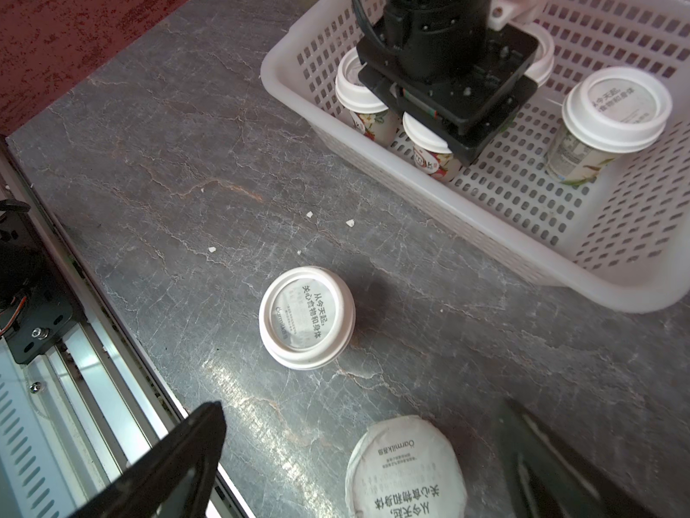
The yogurt cup at <616, 108> — how far ahead of the fingertips along the approach axis (centimetres)?
=> approx. 20.4 centimetres
What left-right and up-down translation of the end effector aligns it with the yogurt cup at <616, 108>, leaving depth alone (centimetres)?
=> right by 21.6 centimetres, then up by 8.1 centimetres
